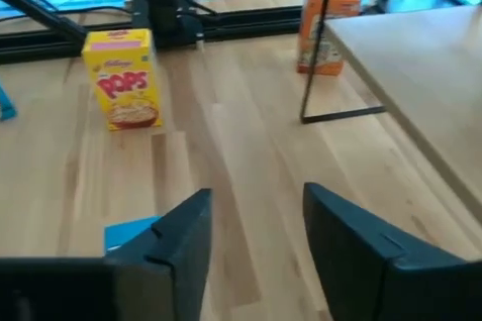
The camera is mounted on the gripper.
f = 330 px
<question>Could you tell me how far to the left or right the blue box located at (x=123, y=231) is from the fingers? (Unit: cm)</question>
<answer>7.7 cm left.</answer>
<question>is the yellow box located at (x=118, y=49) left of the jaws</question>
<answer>Yes.</answer>
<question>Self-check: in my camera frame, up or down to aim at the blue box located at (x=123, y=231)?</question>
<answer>Down.</answer>
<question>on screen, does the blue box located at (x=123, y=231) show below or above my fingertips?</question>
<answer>Below.</answer>
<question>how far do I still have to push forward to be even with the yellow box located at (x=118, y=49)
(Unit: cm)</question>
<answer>~27.6 cm.</answer>
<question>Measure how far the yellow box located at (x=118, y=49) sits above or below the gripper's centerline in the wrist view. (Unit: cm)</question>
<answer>2.2 cm up.</answer>
